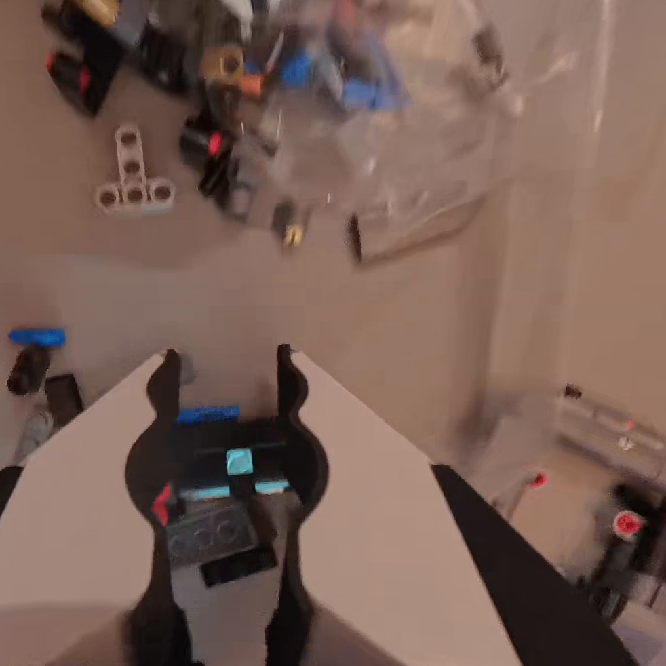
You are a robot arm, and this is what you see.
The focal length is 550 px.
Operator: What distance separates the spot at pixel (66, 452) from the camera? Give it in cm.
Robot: approx. 8.6 centimeters
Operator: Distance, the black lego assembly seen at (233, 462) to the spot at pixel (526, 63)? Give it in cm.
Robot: approx. 14.8 centimeters
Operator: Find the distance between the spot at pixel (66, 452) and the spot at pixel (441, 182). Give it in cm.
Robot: approx. 13.9 centimeters
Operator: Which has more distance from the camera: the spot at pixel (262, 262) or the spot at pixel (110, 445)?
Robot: the spot at pixel (262, 262)
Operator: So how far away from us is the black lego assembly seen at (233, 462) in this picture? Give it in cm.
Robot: approx. 16.0 centimeters
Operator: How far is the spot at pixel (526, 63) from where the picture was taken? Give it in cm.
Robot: approx. 19.0 centimeters
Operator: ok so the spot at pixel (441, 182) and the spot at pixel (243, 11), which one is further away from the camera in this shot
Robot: the spot at pixel (441, 182)
